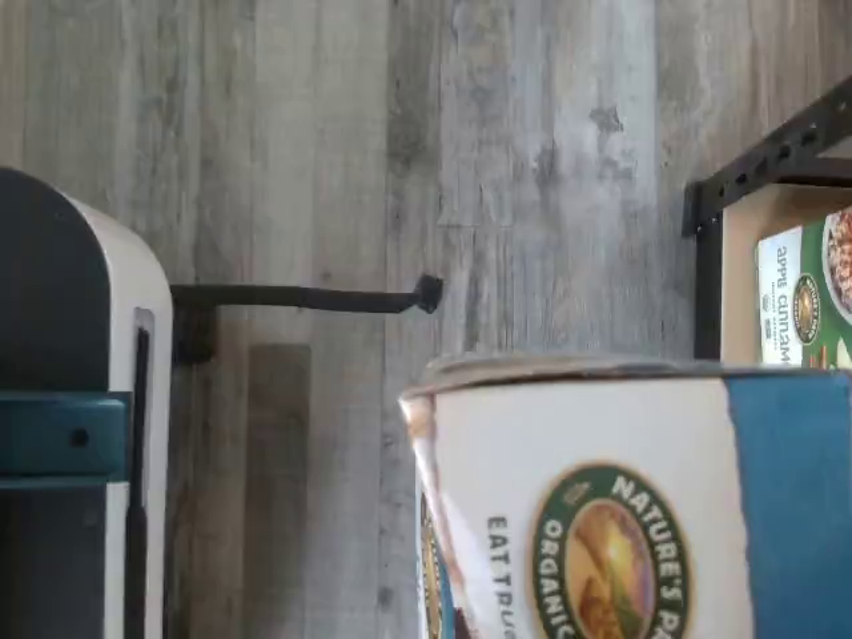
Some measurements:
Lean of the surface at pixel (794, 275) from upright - 1 degree
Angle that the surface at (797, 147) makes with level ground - 90 degrees
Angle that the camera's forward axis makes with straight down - 5 degrees
